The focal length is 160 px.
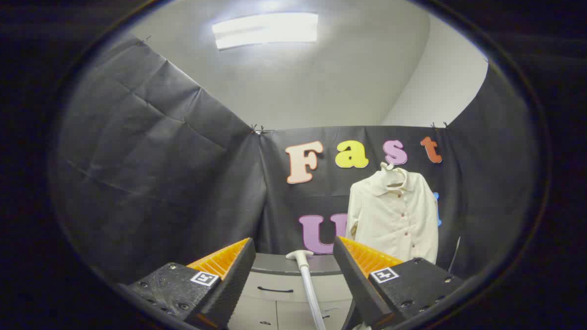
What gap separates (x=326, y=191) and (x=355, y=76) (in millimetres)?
2031

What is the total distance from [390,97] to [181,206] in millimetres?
3072

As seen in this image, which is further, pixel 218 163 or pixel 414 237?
pixel 218 163

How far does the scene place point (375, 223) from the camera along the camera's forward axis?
521 millimetres

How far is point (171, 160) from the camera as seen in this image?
49.6 centimetres

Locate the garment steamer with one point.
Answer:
[308,276]

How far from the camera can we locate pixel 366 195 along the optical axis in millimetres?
603

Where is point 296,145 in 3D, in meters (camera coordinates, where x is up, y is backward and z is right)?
(0.169, -1.182, 0.019)

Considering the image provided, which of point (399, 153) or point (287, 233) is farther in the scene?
point (399, 153)

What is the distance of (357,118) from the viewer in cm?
257.0

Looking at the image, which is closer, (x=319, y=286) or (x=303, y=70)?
(x=319, y=286)

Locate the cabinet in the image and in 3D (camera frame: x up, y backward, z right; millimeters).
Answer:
(278, 289), at (-398, -316, -44)

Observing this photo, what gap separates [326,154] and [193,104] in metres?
0.899

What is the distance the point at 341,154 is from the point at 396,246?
2.535 feet

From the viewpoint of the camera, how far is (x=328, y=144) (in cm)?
115.2

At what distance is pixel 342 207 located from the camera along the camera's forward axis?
2.909 feet

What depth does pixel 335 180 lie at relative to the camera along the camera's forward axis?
3.245 feet

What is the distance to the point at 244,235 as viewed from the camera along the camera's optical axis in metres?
0.724

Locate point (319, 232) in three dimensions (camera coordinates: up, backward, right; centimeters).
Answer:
(-44.5, -84.3, 15.0)

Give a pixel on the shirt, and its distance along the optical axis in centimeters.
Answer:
(394, 215), 52.2 centimeters
